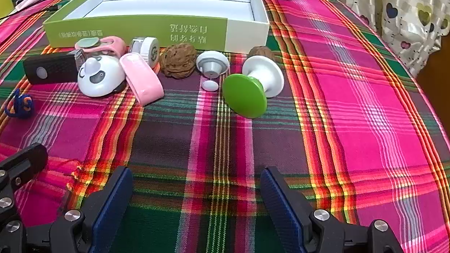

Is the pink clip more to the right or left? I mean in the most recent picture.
left
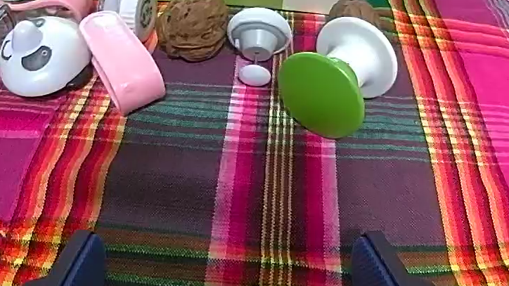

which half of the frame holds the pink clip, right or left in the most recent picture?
left
